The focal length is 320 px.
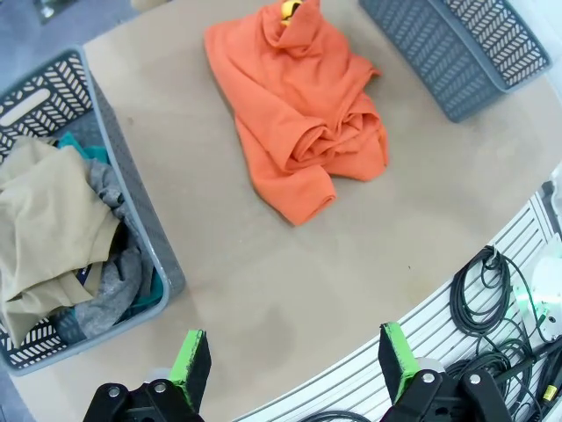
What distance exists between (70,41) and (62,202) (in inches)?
68.65

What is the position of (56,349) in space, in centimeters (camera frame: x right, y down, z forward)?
(-29.0, 15.7, 30.7)

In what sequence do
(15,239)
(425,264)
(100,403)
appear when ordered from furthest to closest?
(425,264) → (15,239) → (100,403)

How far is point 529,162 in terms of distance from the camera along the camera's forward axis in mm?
458

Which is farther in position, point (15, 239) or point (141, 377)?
point (141, 377)

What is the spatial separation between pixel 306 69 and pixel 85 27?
1.709 metres

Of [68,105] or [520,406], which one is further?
[520,406]

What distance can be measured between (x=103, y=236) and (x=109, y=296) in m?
0.062

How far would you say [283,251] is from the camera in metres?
0.382

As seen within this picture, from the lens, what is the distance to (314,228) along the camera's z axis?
0.390 meters

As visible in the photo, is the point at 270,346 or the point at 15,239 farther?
the point at 270,346

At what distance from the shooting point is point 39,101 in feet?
0.980

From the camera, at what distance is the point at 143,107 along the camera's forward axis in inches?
15.05

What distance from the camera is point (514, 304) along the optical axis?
57.9 cm

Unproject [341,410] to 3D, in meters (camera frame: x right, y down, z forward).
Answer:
(0.102, 0.336, 0.505)

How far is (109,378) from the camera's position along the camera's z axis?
331mm

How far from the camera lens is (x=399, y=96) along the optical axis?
1.425ft

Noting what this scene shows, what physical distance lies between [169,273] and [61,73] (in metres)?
0.273

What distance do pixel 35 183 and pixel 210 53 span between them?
277 millimetres

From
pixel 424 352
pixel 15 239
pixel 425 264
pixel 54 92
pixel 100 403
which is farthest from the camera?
pixel 424 352

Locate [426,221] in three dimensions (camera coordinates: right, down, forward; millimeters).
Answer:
(196, -4, 412)

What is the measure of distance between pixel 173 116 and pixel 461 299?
0.593 meters

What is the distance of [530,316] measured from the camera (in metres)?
0.571
